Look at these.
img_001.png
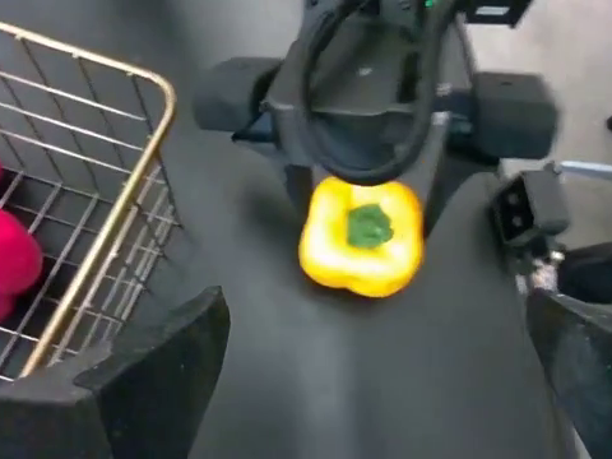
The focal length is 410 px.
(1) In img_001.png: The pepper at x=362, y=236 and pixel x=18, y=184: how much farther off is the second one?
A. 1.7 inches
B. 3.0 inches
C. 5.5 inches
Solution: B.
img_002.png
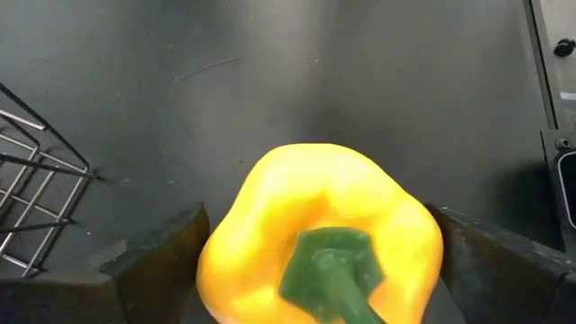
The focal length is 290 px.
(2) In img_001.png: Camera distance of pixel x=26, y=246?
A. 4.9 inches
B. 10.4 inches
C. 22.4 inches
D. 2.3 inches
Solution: B.
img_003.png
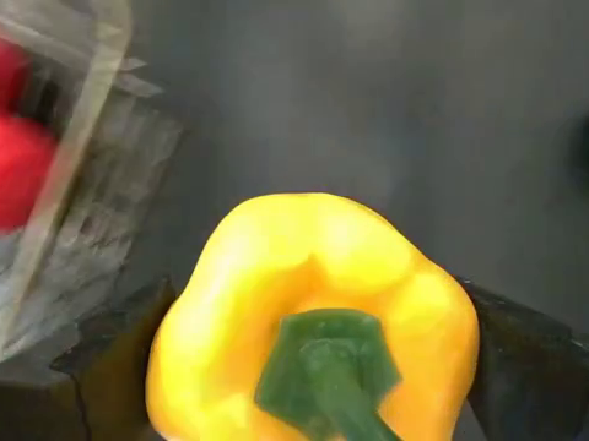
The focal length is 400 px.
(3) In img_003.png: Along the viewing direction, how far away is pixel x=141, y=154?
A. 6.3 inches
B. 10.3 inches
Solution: B.
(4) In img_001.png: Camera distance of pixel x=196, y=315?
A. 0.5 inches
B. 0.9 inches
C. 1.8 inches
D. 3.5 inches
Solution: D.
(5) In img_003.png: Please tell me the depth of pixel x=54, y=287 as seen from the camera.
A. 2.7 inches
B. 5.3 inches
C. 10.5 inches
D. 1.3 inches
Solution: C.
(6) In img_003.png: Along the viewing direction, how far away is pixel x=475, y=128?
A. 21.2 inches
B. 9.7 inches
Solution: B.
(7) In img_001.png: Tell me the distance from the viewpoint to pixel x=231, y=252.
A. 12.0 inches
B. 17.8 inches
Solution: A.
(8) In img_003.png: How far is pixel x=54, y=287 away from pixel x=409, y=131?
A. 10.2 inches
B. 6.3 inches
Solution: A.
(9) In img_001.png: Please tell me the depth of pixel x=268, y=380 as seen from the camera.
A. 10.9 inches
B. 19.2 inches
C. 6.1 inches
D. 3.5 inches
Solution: A.
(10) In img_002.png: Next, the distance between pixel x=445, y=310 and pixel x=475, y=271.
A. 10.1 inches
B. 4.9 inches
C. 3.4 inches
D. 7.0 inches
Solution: C.
